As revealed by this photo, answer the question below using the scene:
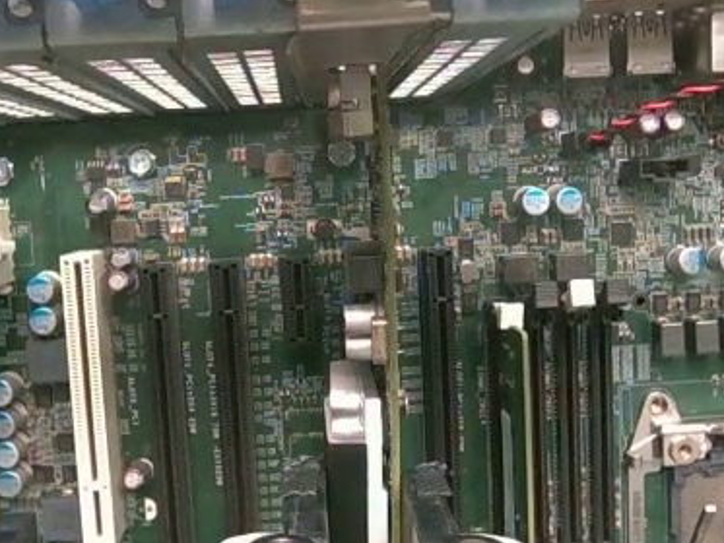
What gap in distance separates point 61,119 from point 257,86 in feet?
0.253

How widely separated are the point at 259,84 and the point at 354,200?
0.214 feet

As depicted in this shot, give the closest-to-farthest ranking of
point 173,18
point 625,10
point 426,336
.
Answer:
1. point 173,18
2. point 625,10
3. point 426,336

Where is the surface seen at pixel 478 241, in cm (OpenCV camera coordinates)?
(3.4, -0.9, 23.0)

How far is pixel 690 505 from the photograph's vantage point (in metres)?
0.243

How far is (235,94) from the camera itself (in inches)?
7.28

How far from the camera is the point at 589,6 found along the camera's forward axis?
0.200 metres

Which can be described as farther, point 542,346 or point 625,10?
point 542,346

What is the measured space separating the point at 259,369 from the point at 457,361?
0.194 feet

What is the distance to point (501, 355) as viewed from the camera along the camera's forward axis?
22.3 centimetres

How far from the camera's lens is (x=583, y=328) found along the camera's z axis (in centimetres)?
23.3

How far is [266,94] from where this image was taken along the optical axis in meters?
0.189

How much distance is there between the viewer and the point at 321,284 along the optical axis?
0.747 feet

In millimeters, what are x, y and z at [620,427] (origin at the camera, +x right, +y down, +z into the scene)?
(79, 48, 239)

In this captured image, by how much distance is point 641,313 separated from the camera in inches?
9.31

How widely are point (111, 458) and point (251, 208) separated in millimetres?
84

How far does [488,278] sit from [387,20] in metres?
0.129

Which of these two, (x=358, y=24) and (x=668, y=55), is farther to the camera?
(x=668, y=55)

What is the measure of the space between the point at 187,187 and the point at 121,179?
0.020 metres

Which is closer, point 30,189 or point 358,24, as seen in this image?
point 358,24

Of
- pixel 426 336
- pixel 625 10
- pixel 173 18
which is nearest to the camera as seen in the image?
pixel 173 18

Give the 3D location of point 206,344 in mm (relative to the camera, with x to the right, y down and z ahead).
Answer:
(-47, 22, 227)

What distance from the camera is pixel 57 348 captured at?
219mm
